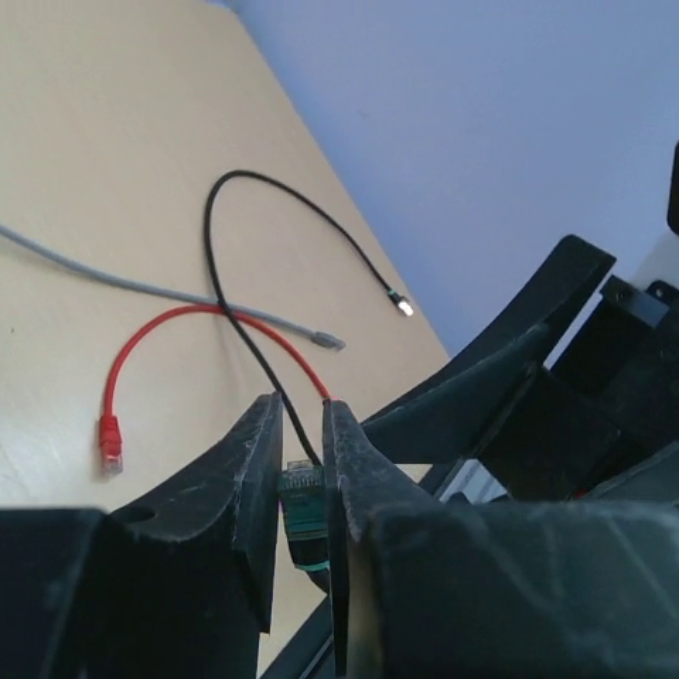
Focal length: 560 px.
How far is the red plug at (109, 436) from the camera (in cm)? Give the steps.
True span ≈ 4.2 cm
Opposite edges: (108, 414), (112, 473)
Apparent span = √((112 - 108)² + (473 - 414)²) = 59 px
Depth = focal length × true span / apparent span = 560 × 4.2 / 59 = 39.9 cm
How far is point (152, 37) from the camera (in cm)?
65.7
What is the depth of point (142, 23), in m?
0.653
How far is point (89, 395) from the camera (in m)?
0.395
